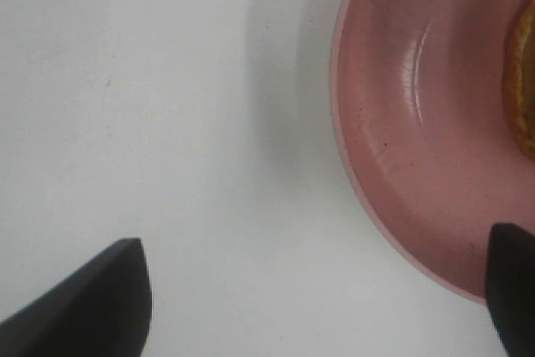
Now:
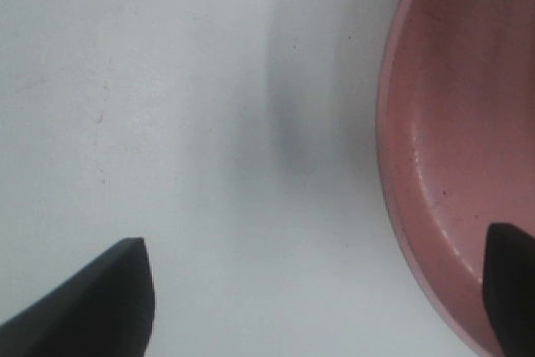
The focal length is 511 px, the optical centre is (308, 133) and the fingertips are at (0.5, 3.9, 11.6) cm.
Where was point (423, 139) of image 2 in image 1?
[368, 102]
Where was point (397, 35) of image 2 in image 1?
[346, 14]
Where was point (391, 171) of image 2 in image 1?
[343, 125]
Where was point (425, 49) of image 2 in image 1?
[367, 28]
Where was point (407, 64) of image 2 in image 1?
[353, 39]
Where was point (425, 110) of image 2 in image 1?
[369, 78]
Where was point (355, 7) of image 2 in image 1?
out of view
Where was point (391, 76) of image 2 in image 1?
[340, 49]
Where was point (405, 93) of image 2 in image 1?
[351, 63]
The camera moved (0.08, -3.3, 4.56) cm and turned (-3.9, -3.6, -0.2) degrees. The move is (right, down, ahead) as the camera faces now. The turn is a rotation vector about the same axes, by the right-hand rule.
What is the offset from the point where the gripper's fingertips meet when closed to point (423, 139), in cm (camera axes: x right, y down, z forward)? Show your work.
Same point in image 1: (368, 102)
Lens distortion: small
With the camera's turn undone = (368, 102) rotated by (3.9, 3.6, 0.2) degrees = (402, 67)
Shift in y = 67 - 139 = -72 px
Pixels from centre = 67 - 133 = -66 px
Depth = (focal length × move down - pixels from centre × move ahead) / shift = (511 × (-3.3) - (-66) × 4.56) / (-72) = (-1686.3 - (-300.96)) / (-72) = -1385.34 / (-72) = 19.2 cm
Right of the camera = (x - centre x) × depth / focal length = (423 - 308) × 19.2 / 511 = 4.3 cm
Down from the camera = (y - centre y) × depth / focal length = (139 - 133) × 19.2 / 511 = 0.2 cm
Offset = (right, down, depth) - fingertips = (4.3, 0.2, 19.2) - (0.5, 3.9, 11.6) = (3.8, -3.7, 7.6) cm
Between the fingers? no
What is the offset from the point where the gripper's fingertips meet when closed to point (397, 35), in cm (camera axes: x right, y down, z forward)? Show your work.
Same point in image 1: (346, 14)
Lens distortion: small
With the camera's turn undone = (346, 14) rotated by (3.9, 3.6, 0.2) degrees = (380, -24)
Shift in y = -24 - 35 = -59 px
Pixels from centre = -24 - 133 = -157 px
Depth = (focal length × move down - pixels from centre × move ahead) / shift = (511 × (-3.3) - (-157) × 4.56) / (-59) = (-1686.3 - (-715.92)) / (-59) = -970.38 / (-59) = 16.4 cm
Right of the camera = (x - centre x) × depth / focal length = (397 - 308) × 16.4 / 511 = 2.9 cm
Down from the camera = (y - centre y) × depth / focal length = (35 - 133) × 16.4 / 511 = -3.1 cm
Offset = (right, down, depth) - fingertips = (2.9, -3.1, 16.4) - (0.5, 3.9, 11.6) = (2.4, -7.0, 4.8) cm
Between the fingers? no
